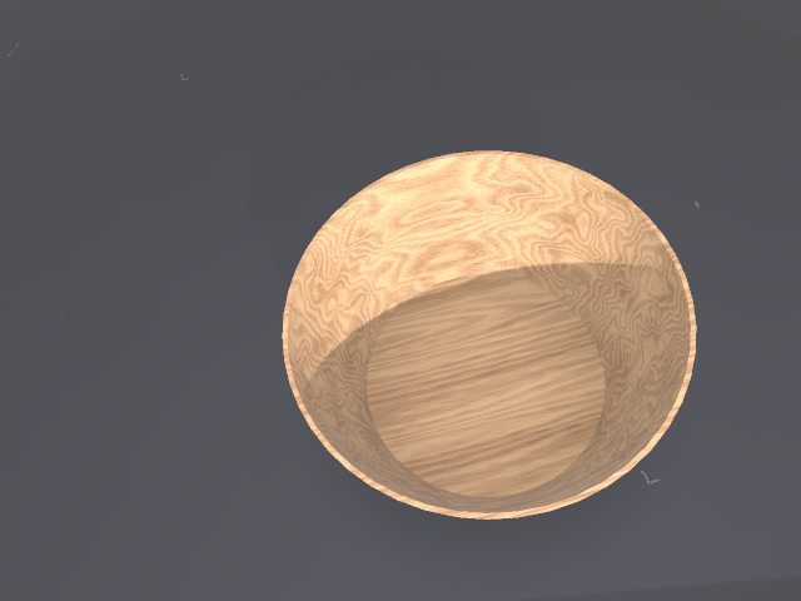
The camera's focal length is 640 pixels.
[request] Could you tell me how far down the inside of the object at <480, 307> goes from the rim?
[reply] roughly 7.0cm
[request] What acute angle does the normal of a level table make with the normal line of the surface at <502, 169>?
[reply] roughly 80°
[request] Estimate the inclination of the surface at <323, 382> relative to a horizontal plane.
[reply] roughly 75°
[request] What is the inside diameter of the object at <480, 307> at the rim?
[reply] roughly 14.7cm
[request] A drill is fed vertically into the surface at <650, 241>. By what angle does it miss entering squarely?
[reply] roughly 81°
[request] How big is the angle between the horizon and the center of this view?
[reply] roughly 61°
